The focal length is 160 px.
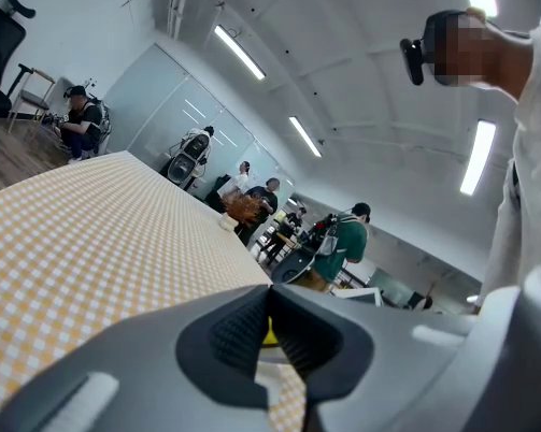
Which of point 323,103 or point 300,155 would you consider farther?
point 300,155

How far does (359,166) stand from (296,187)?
6.683ft

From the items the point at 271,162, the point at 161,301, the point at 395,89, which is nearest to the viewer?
the point at 161,301

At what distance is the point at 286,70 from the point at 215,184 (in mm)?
2899

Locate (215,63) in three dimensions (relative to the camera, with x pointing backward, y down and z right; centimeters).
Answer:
(-263.5, -339.5, -121.7)

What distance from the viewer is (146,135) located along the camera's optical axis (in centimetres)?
257.3

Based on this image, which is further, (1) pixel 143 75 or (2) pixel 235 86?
(2) pixel 235 86

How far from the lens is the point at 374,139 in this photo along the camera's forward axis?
3121mm

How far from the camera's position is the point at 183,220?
599 millimetres

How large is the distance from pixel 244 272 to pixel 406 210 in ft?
12.744

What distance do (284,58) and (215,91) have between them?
1.655 metres

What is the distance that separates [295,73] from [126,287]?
12.922 feet

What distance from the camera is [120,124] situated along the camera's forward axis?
218.5cm

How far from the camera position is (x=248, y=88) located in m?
3.260

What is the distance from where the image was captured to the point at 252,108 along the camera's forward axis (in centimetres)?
350.6

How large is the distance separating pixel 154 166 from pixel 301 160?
408.4 cm

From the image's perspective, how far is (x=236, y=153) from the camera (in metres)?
3.723

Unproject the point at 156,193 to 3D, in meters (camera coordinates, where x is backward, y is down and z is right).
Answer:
(-0.606, -0.089, -0.491)

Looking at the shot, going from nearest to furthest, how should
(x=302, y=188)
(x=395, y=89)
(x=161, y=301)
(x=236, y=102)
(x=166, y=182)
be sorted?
(x=161, y=301) → (x=166, y=182) → (x=395, y=89) → (x=236, y=102) → (x=302, y=188)

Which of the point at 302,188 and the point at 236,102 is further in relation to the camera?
the point at 302,188

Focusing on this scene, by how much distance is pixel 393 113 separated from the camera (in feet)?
7.339

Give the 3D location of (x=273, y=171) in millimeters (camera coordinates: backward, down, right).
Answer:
(-4501, -1273, 96)

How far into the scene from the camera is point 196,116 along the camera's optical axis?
294.2cm
